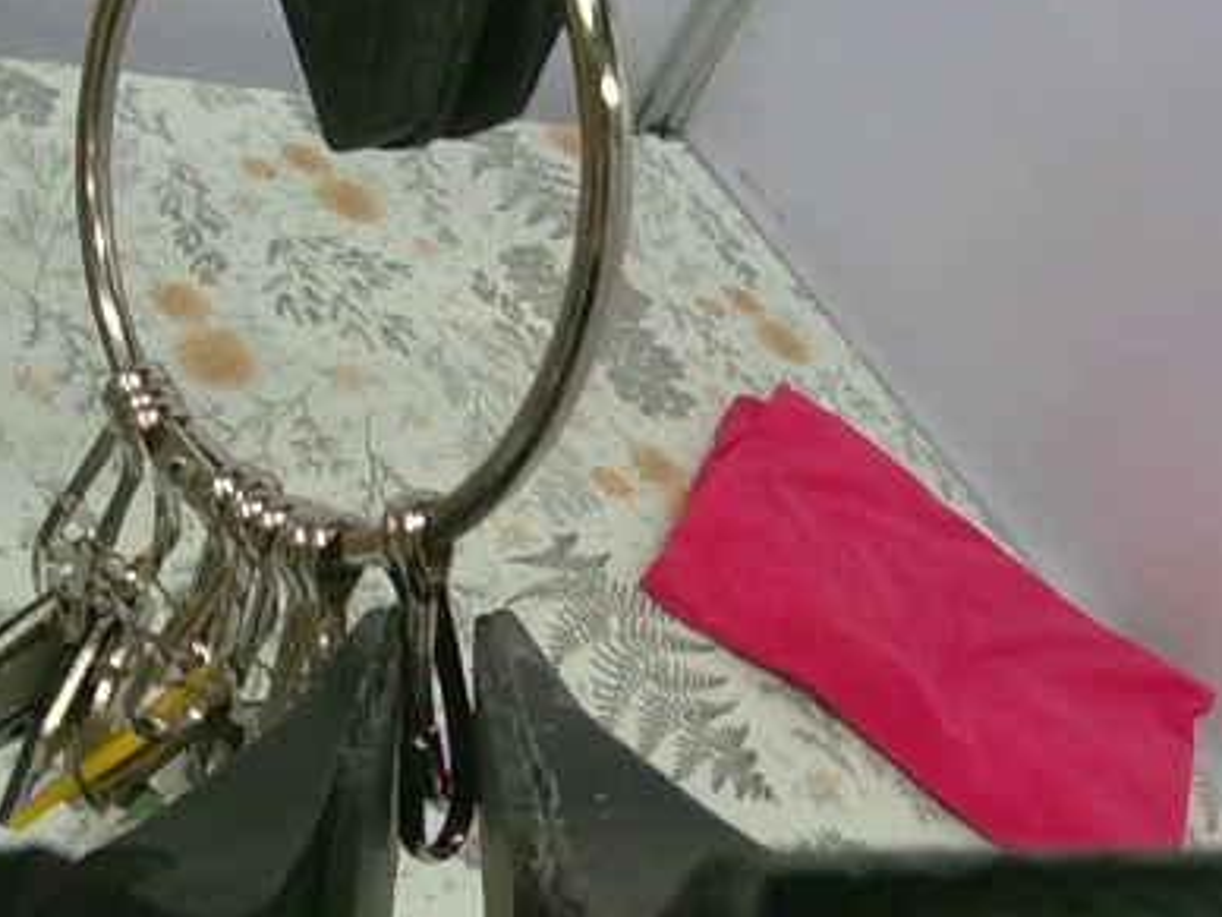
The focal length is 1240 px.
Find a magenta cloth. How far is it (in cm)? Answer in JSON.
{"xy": [810, 553], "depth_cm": 62.8}
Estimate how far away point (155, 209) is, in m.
0.650
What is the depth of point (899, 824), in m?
0.556
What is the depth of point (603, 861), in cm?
7.5
